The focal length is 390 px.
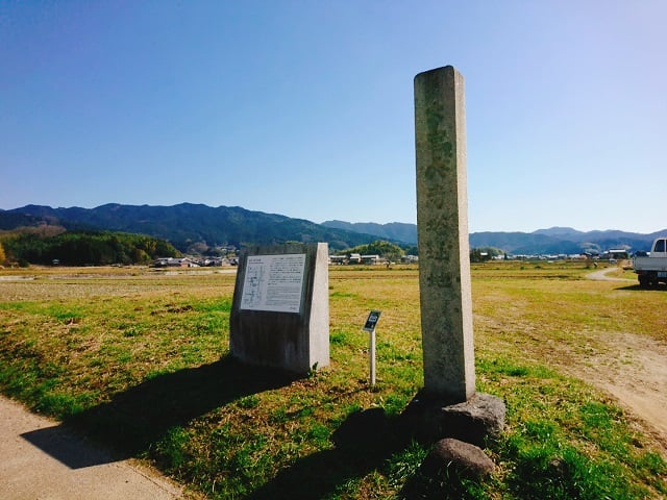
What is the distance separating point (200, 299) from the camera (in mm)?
17141

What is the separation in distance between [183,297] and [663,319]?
1960 cm

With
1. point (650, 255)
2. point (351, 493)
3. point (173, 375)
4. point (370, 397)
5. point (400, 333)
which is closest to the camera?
point (351, 493)

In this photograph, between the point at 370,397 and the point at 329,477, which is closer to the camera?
the point at 329,477

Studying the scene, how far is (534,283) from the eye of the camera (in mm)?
36219

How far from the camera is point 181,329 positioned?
445 inches

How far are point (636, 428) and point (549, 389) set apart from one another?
1.45 metres

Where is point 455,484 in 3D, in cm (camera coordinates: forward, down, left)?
(410, 245, -128)

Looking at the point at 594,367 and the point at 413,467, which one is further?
the point at 594,367

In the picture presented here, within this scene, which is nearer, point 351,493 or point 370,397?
point 351,493

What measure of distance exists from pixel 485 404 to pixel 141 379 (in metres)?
6.34

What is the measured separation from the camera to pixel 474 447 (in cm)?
451

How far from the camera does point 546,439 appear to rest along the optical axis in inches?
197

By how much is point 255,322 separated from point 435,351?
13.1 ft

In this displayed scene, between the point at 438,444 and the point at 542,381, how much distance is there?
3.99 meters

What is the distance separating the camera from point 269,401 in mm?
6414

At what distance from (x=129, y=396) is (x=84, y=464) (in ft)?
6.03

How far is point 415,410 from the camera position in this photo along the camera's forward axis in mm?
5387

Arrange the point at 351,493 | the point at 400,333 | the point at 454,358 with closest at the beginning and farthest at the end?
the point at 351,493
the point at 454,358
the point at 400,333

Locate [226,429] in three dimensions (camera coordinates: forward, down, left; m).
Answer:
(5.71, 2.62, 1.55)

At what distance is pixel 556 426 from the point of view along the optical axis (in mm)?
5391

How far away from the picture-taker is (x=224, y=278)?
184 feet

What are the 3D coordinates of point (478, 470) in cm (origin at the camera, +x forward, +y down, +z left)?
(418, 234, -155)
